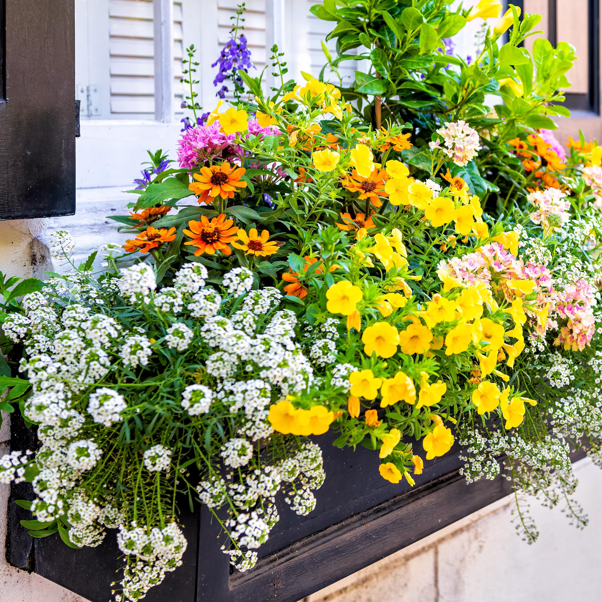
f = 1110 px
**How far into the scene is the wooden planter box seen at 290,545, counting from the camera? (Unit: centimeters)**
It's roughly 125.5cm from the lens.

